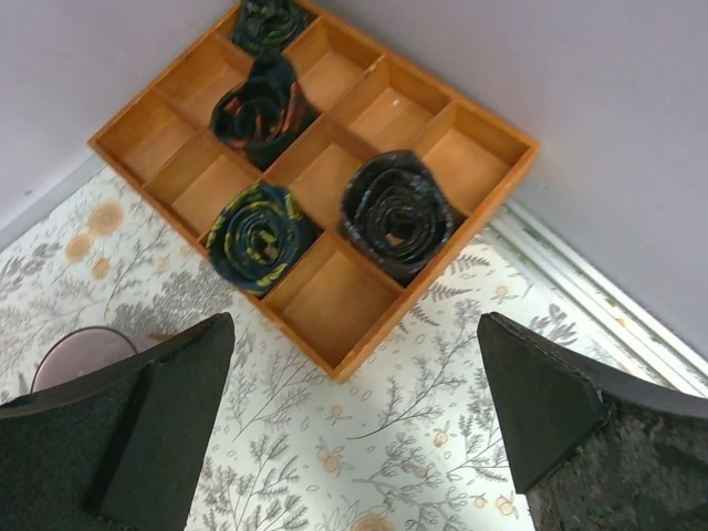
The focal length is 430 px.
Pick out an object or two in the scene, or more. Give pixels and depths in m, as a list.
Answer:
- mauve cup (80, 356): 0.322 m
- wooden divided box (323, 305): 0.393 m

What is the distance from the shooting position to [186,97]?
1.538 feet

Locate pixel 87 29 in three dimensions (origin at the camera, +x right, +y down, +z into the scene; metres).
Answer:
(-0.247, -0.221, 0.391)

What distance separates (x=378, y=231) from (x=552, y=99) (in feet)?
0.543

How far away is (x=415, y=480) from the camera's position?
34.6cm

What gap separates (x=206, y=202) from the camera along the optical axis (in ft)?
1.440

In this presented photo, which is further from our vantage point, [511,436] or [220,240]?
[220,240]

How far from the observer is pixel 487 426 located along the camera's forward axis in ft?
1.151

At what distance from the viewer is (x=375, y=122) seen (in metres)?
0.443

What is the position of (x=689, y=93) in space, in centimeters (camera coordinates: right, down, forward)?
(18.8, -10.0, 24.2)

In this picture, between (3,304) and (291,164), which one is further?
(3,304)

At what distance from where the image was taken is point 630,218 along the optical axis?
347mm

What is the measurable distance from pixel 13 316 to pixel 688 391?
0.629m

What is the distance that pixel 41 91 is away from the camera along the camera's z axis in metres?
0.401

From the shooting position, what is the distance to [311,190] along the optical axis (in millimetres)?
426

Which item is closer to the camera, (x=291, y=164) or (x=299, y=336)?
(x=299, y=336)

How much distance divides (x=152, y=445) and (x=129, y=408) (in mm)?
14

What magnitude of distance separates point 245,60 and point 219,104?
8.2 centimetres
